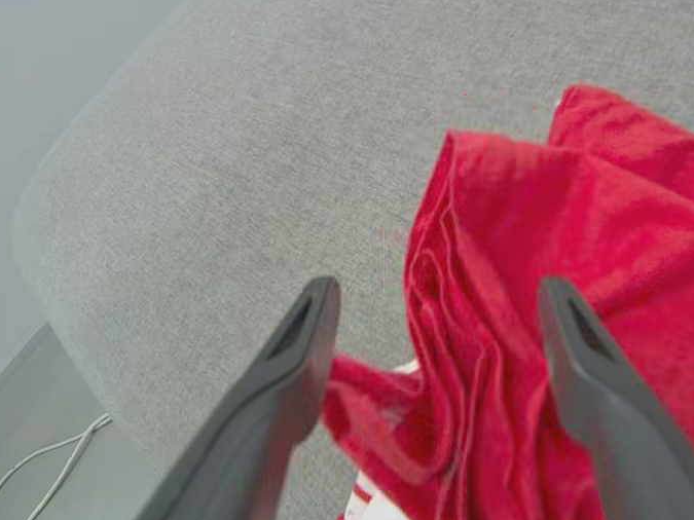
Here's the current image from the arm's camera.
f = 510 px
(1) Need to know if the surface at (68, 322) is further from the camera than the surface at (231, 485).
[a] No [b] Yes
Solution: [b] Yes
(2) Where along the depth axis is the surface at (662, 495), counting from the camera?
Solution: 2in
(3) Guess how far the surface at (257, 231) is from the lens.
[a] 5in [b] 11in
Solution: [b] 11in
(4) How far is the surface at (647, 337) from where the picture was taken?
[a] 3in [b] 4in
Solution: [b] 4in
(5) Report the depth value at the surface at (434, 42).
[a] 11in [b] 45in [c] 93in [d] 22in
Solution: [a] 11in
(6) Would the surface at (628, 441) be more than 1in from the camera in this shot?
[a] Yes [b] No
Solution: [a] Yes
